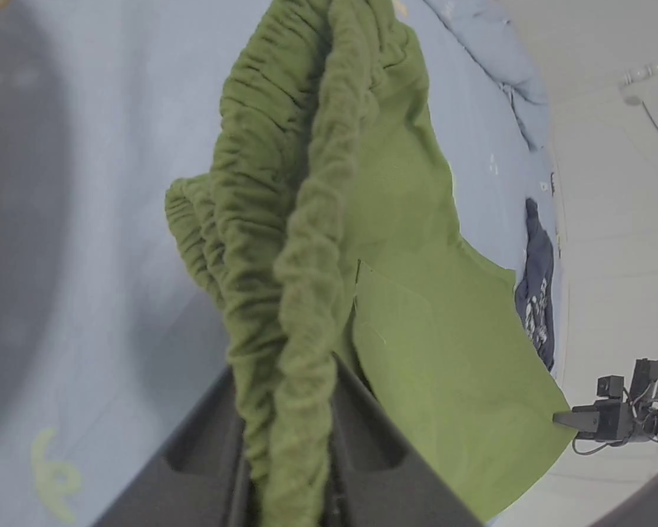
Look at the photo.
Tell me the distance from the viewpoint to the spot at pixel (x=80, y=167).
0.100 m

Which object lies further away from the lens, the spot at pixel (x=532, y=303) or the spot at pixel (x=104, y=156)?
the spot at pixel (x=532, y=303)

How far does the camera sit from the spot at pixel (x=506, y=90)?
0.657 m

